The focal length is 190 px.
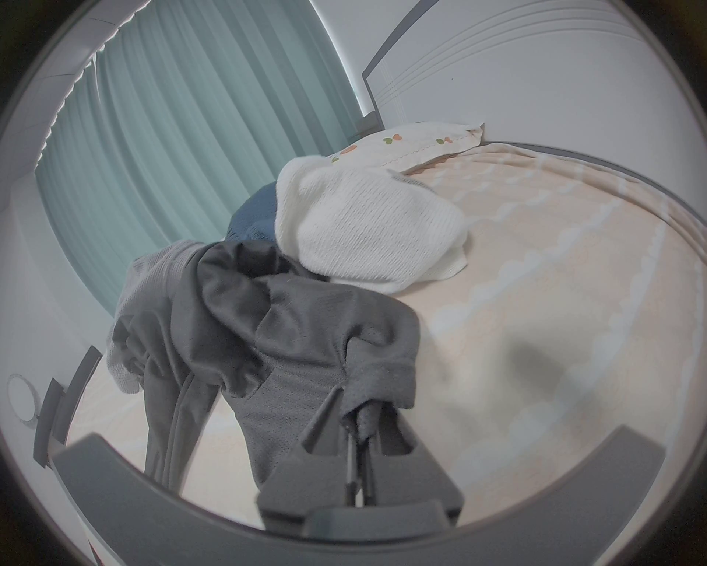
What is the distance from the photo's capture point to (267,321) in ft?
0.373

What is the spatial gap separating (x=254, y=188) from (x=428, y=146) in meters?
1.190

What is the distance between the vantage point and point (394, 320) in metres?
0.107

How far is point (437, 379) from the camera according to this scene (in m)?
0.088

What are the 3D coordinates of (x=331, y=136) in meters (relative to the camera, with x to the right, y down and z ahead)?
(-0.147, -0.999, 1.093)

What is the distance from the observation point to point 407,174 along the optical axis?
400 mm

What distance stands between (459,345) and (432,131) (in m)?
0.516

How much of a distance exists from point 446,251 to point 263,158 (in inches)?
53.93

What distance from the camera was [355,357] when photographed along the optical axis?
91mm

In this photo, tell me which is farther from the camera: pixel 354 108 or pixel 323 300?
pixel 354 108

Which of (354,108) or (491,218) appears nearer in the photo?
(491,218)

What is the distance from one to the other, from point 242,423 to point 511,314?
0.174 m

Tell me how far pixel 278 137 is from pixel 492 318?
4.641 ft

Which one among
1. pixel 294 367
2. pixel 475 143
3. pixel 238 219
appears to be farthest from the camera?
pixel 475 143

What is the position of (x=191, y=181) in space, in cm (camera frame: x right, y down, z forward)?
(-111.4, -70.5, 96.7)

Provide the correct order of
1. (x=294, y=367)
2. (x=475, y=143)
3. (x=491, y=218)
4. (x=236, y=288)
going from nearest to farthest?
(x=294, y=367)
(x=236, y=288)
(x=491, y=218)
(x=475, y=143)

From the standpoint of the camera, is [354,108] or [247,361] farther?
[354,108]

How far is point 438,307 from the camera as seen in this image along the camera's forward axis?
0.395 ft

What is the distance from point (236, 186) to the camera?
1.088 meters

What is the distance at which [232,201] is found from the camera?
1130 mm

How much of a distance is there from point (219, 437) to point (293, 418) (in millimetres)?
84

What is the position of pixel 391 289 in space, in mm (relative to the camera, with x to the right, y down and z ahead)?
(28, 4, 136)

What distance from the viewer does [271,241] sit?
16.6 centimetres
